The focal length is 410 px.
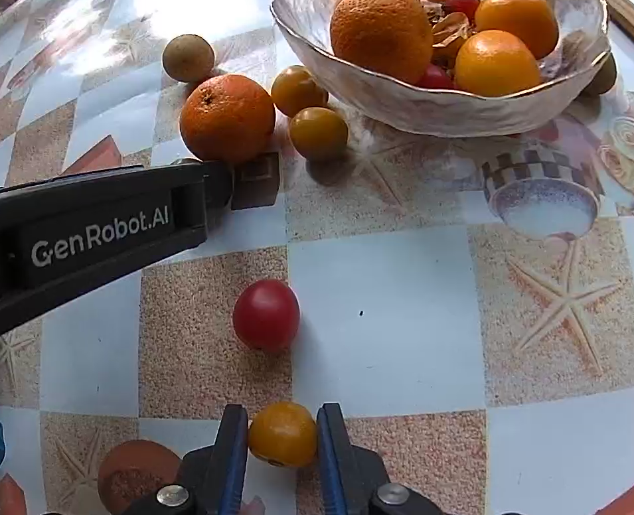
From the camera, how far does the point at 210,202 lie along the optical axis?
5.93 inches

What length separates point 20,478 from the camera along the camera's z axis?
149mm

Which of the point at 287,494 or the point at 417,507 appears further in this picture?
the point at 287,494

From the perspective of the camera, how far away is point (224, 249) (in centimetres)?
15.8

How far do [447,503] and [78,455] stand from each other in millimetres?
157

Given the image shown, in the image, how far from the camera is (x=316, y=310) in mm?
143

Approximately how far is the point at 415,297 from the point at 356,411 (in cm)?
4.3

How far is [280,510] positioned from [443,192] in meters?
0.13

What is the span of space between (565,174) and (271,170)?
4.67 inches

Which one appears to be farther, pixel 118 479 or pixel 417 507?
pixel 118 479

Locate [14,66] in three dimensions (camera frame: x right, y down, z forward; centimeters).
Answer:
(-27.1, -19.4, 27.4)

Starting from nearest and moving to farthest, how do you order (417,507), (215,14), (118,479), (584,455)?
(417,507)
(584,455)
(118,479)
(215,14)

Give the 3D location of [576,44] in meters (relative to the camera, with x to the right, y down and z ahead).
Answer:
(0.105, -0.089, 0.124)

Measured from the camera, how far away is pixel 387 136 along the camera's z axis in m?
0.16

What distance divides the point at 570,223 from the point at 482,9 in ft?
0.30

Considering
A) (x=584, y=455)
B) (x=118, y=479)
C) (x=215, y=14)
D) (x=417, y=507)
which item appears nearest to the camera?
(x=417, y=507)

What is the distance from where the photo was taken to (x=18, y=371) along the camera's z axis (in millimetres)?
168

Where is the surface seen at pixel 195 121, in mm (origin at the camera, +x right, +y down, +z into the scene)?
(-45, -53, 145)

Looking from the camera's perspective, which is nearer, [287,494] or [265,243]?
[287,494]

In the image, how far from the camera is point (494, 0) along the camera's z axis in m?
0.13

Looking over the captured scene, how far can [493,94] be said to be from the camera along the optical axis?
12.3 cm

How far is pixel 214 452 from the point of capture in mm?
89

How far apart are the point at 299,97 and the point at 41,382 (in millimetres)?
179
